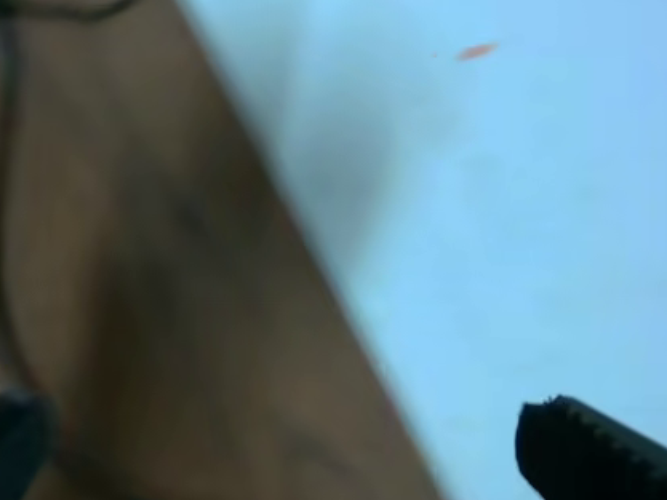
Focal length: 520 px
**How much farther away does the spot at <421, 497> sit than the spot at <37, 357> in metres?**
0.162

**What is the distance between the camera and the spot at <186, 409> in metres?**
0.296

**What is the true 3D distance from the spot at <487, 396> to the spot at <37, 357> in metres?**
0.288

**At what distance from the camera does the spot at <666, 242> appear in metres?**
0.259

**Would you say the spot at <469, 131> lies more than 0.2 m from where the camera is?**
Yes.

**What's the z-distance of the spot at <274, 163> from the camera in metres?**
0.373

